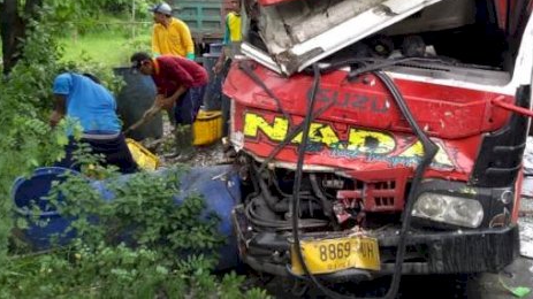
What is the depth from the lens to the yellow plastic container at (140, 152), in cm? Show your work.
Edge pixels: (125, 140), (158, 165)
Physical size across the view ≈ 35.7 cm
Apparent size = √((158 − 125)² + (165 − 140)²) = 41 px
Focal length ≈ 700 px
Distance = focal length × physical size ÷ apparent size = 700 × 35.7 ÷ 41 = 609.5 cm
